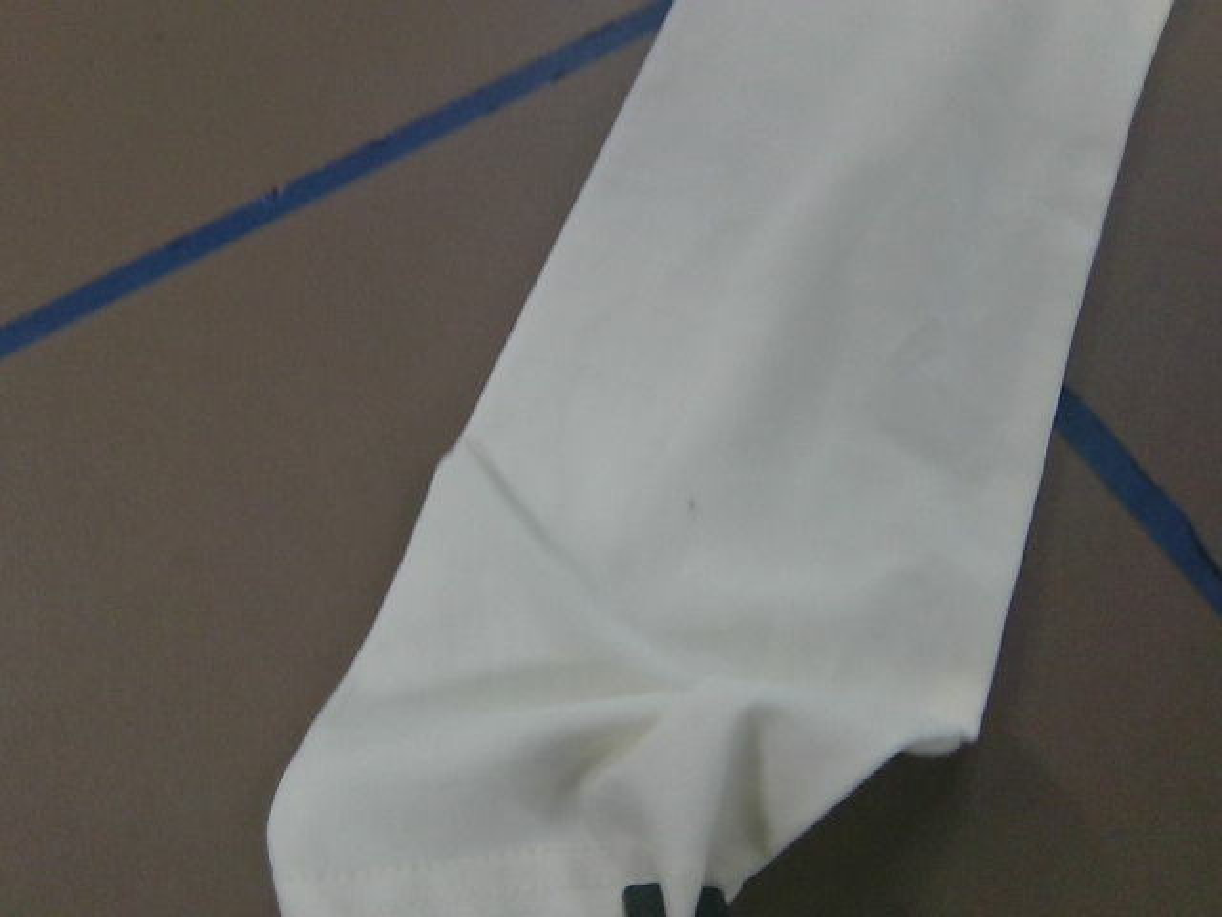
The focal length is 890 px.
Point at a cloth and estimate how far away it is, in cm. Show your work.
Pixel: (707, 577)
Opposite edges: (507, 348), (1007, 598)
Apparent size = √((1007 − 507)² + (598 − 348)²) = 559 px
Actual size ≈ 13.0 cm
Depth = focal length × actual size / apparent size = 890 × 13.0 / 559 = 20.7 cm
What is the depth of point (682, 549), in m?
0.197
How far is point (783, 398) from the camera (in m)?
0.211
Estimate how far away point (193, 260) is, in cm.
24.1
